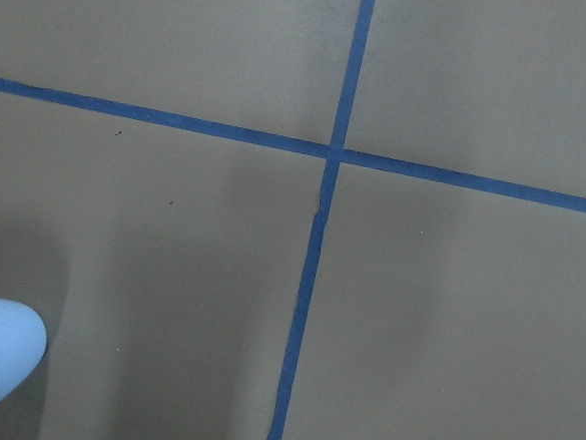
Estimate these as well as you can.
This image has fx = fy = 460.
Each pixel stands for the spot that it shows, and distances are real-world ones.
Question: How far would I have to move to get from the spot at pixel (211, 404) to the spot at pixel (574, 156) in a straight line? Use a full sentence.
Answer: Between the spot at pixel (211, 404) and the spot at pixel (574, 156), the distance is 31.5cm.

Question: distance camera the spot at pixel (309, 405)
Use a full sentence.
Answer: Relative to the camera, the spot at pixel (309, 405) sits at a depth of 33.0cm.

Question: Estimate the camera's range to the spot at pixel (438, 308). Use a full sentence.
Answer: From where the picture was taken, the spot at pixel (438, 308) is about 33.2cm away.

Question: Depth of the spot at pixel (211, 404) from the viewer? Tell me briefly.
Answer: The spot at pixel (211, 404) is at a depth of 33.0cm.

